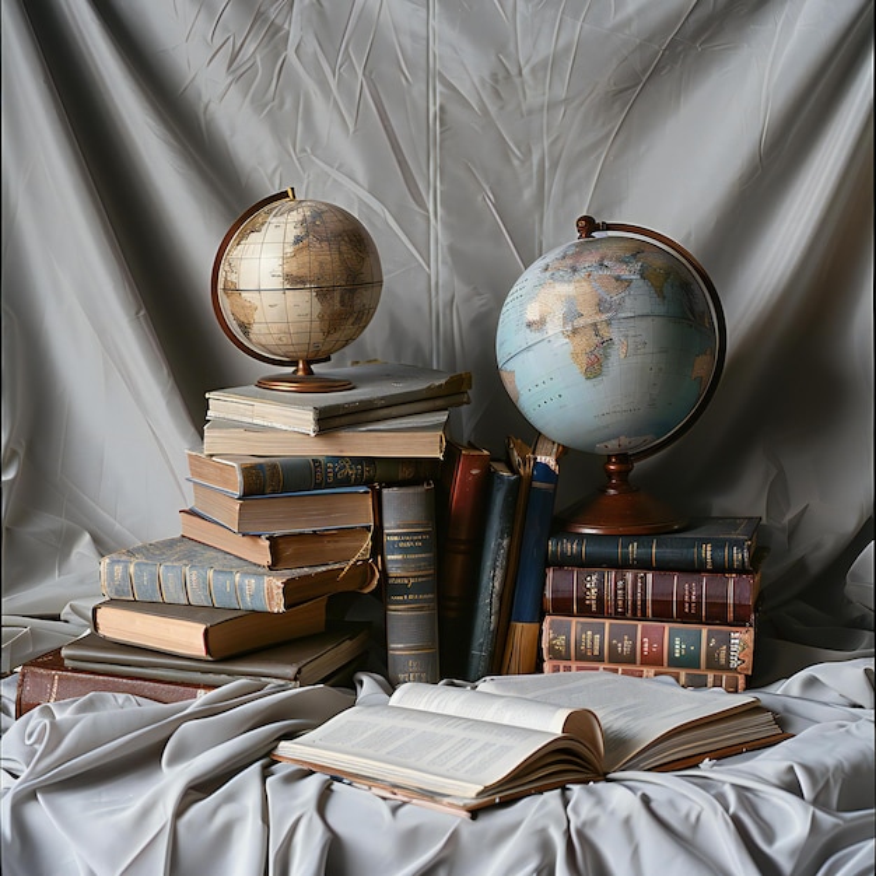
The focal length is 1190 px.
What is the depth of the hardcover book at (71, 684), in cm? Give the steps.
Edge pixels: (14, 706), (212, 687)
Actual span: about 28.3 cm
Span in the image = sqrt((212 - 14)^2 + (706 - 687)^2) = 199 px
Distance = focal length * actual span / span in the image = 1190 * 28.3 / 199 = 169.2 cm
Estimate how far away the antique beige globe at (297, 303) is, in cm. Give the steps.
Edge pixels: (291, 188), (291, 392)
Actual span: about 31.1 cm
Span in the image = 392 - 188 = 204 px
Distance = focal length * actual span / span in the image = 1190 * 31.1 / 204 = 181.4 cm
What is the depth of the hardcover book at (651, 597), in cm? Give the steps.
Edge pixels: (544, 593), (758, 598)
Actual span: about 31.3 cm
Span in the image = sqrt((758 - 544)^2 + (598 - 593)^2) = 214 px
Distance = focal length * actual span / span in the image = 1190 * 31.3 / 214 = 174.1 cm
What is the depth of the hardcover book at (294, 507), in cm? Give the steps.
Edge pixels: (193, 506), (373, 515)
Actual span: about 26.1 cm
Span in the image = sqrt((373 - 193)^2 + (515 - 506)^2) = 180 px
Distance = focal length * actual span / span in the image = 1190 * 26.1 / 180 = 172.6 cm
